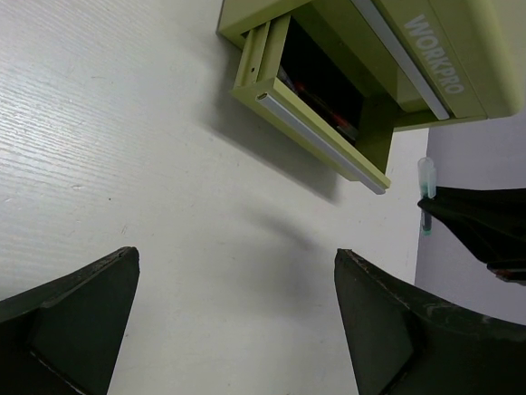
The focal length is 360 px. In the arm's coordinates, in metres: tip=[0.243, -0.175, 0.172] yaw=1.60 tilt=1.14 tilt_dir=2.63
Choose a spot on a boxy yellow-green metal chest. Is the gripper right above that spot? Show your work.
Boxy yellow-green metal chest: pixel (374, 65)
Where the gripper would land: (78, 241)
Offset right in the picture ≈ 0.260 m
Offset up in the picture ≈ 0.178 m
Picture right, in the arm's axes = (cos(yaw), sin(yaw)) = (cos(1.60), sin(1.60)) = (-0.029, 1.000)
Picture up, in the arm's axes = (-sin(yaw), cos(yaw)) = (-1.000, -0.029)
Move = offset right × picture right + offset up × picture up = 0.260 × (-0.029, 1.000) + 0.178 × (-1.000, -0.029) = (-0.186, 0.255) m
Target = tip + move = (0.243, -0.175) + (-0.186, 0.255) = (0.057, 0.080) m
Length of the move = √((-0.186)² + 0.255²) = 0.316 m
Lined up (within 0.02 m)? 0.316 ≥ 0.02, so no
